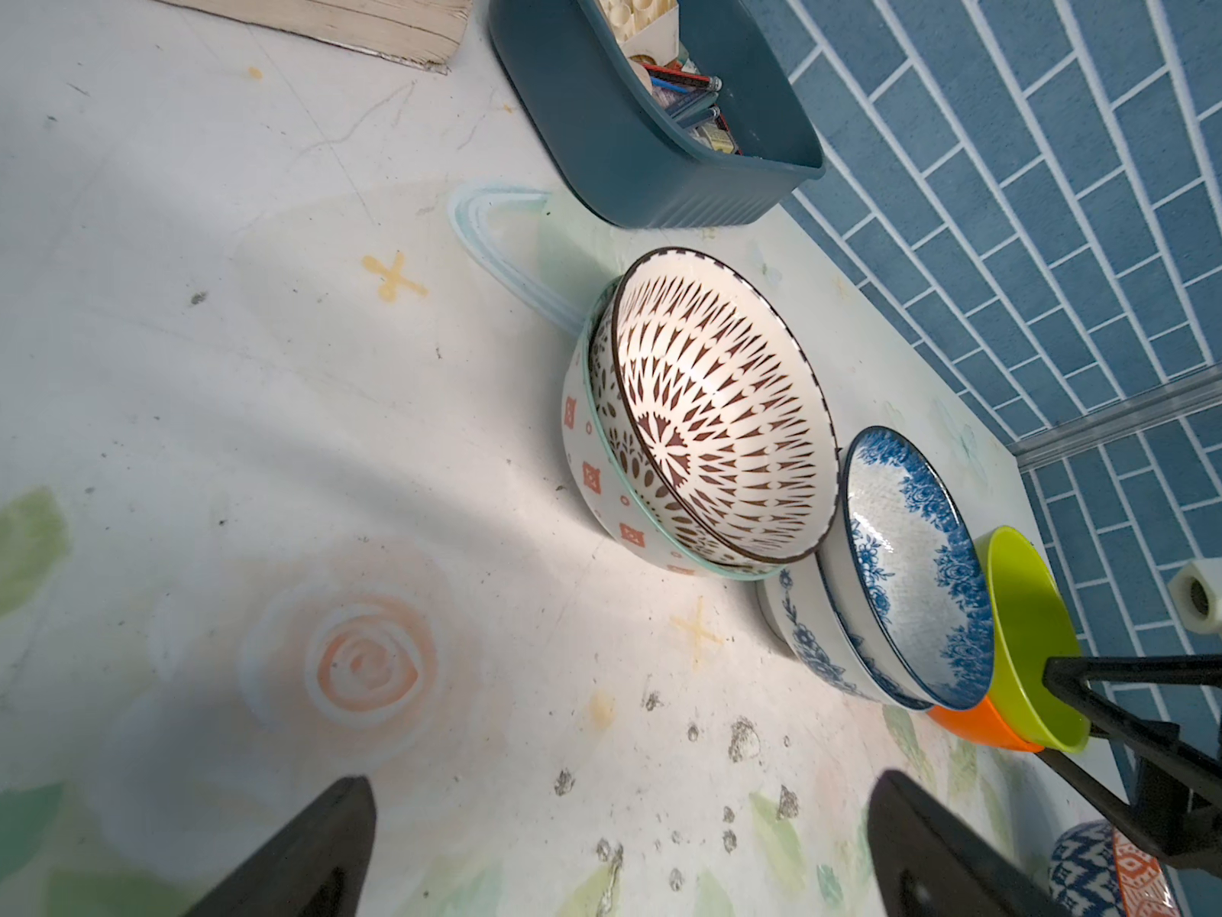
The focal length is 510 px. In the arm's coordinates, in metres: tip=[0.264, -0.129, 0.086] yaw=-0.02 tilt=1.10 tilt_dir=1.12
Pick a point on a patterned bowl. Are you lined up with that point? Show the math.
Patterned bowl: at (713, 409)
Going straight down, the gripper lands at: (449, 777)
Offset right in the picture ≈ 0.093 m
Offset up in the picture ≈ 0.143 m
Picture right, in the arm's axes = (cos(yaw), sin(yaw)) = (cos(-0.02), sin(-0.02)) = (1.000, -0.020)
Picture up, in the arm's axes = (-sin(yaw), cos(yaw)) = (0.020, 1.000)
Move = offset right * picture right + offset up * picture up = 0.093 * (1.000, -0.020) + 0.143 * (0.020, 1.000) = (0.096, 0.141) m
Target = tip + move = (0.264, -0.129) + (0.096, 0.141) = (0.360, 0.012) m
Distance to move = sqrt(0.096^2 + 0.141^2) = 0.171 m
Lined up (within 0.02 m)? 0.171 >= 0.02, so no
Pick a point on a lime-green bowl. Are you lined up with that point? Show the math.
Lime-green bowl: at (1034, 625)
Going straight down, the gripper lands at: (449, 777)
Offset right in the picture ≈ 0.329 m
Offset up in the picture ≈ 0.075 m
Picture right, in the arm's axes = (cos(yaw), sin(yaw)) = (cos(-0.02), sin(-0.02)) = (1.000, -0.020)
Picture up, in the arm's axes = (-sin(yaw), cos(yaw)) = (0.020, 1.000)
Move = offset right * picture right + offset up * picture up = 0.329 * (1.000, -0.020) + 0.075 * (0.020, 1.000) = (0.331, 0.068) m
Target = tip + move = (0.264, -0.129) + (0.331, 0.068) = (0.595, -0.061) m
Distance to move = sqrt(0.331^2 + 0.068^2) = 0.338 m
Lined up (within 0.02 m)? 0.338 >= 0.02, so no
